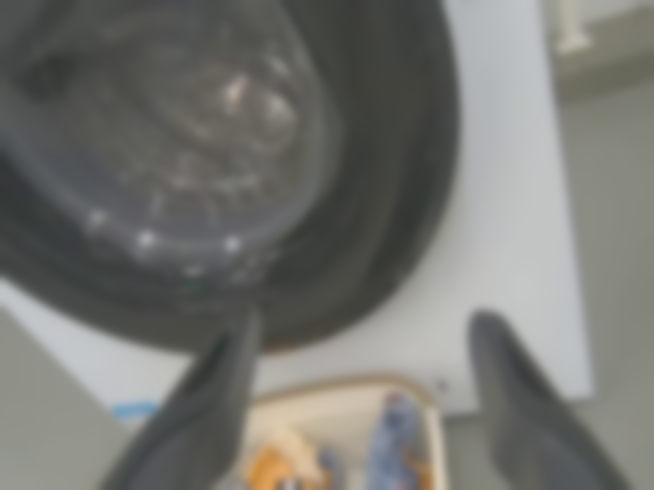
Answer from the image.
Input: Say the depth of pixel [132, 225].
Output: That's 52.4 cm.
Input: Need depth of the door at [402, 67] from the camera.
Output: 33.0 cm.
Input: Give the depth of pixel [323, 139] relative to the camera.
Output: I'd estimate 41.8 cm.
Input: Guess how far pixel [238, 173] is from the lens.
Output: That's 49.7 cm.
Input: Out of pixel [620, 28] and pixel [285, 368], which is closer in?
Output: Pixel [285, 368], it seems.
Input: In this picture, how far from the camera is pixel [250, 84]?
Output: Approximately 44.4 cm.
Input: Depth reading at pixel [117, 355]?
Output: Roughly 61.6 cm from the viewpoint.
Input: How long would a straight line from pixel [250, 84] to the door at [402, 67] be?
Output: Estimated: 16.0 cm.
